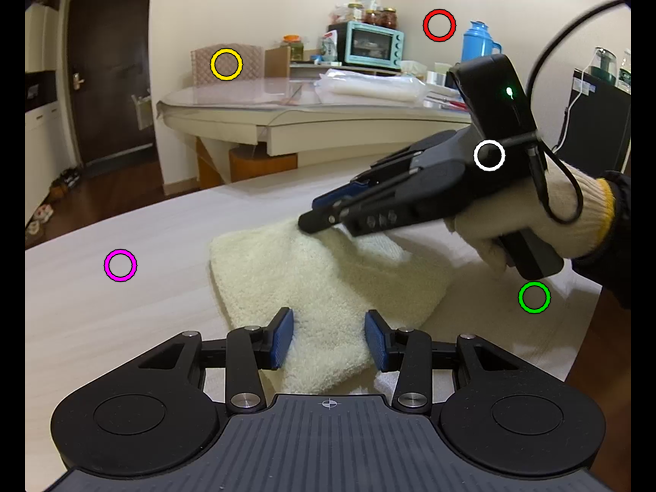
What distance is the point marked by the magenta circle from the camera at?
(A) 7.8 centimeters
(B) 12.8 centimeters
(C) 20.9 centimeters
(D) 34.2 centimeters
(C)
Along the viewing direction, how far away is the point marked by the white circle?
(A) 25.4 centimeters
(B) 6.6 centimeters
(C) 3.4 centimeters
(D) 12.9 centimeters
(D)
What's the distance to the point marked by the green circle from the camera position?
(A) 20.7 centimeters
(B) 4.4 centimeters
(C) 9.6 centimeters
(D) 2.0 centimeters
(A)
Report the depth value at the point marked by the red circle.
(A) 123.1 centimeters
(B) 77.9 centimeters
(A)
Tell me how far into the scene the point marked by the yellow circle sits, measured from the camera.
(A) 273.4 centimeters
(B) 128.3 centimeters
(B)
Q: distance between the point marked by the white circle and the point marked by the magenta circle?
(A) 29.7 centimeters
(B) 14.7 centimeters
(A)
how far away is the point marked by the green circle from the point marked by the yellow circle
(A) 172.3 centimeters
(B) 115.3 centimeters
(A)
